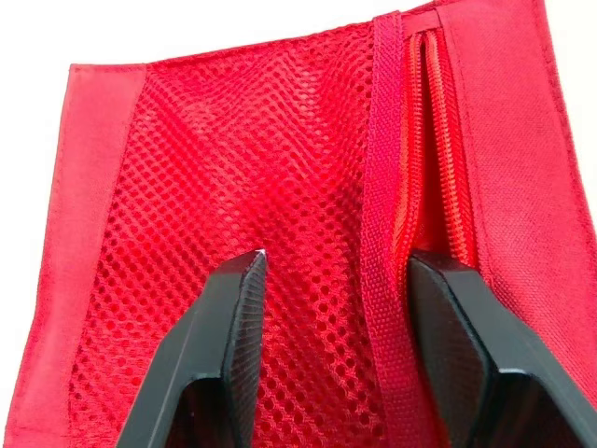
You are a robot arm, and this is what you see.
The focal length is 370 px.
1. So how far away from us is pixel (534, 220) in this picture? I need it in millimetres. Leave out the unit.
87
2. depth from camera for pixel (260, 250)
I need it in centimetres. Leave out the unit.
9.6
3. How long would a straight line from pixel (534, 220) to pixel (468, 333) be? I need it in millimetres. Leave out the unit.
42
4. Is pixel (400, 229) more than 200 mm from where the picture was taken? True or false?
false
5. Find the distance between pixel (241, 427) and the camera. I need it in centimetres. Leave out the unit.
6.4
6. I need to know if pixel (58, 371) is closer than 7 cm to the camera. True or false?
false
